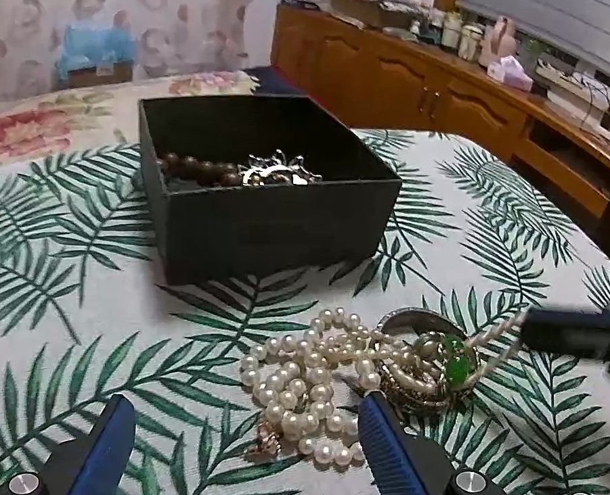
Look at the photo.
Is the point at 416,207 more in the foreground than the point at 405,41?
yes
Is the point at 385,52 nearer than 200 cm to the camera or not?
yes
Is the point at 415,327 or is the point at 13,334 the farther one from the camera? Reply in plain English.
The more distant is the point at 415,327.
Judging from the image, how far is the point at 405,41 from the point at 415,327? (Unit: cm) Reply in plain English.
Estimated: 164.2 cm.
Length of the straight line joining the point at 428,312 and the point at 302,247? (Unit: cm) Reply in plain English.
Best guess: 7.5 cm.
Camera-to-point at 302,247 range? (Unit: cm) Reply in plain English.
About 22.4 cm.
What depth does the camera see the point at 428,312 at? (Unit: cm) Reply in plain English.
21.2 cm.
